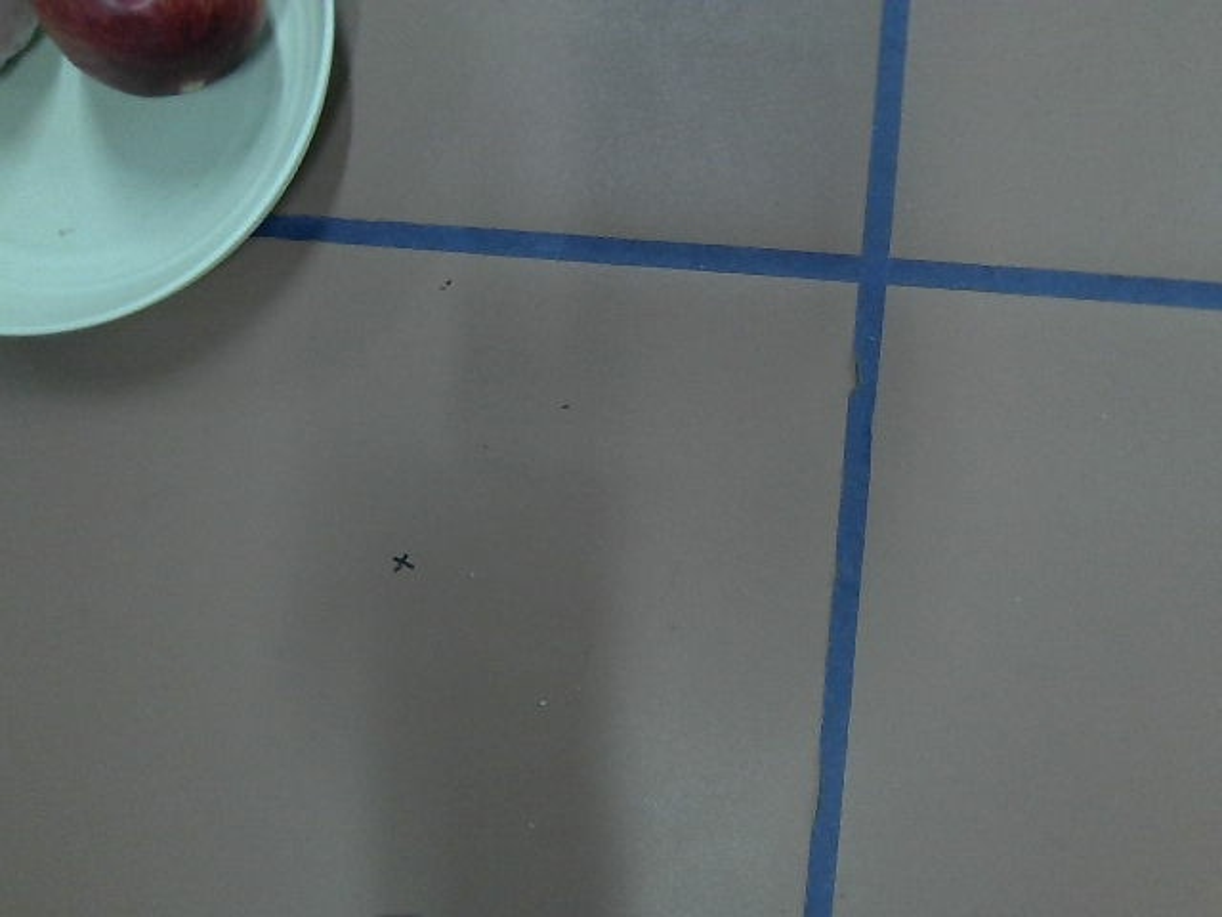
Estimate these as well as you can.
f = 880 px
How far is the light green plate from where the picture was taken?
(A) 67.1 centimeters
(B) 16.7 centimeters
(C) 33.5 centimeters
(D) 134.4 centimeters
(C) 33.5 centimeters
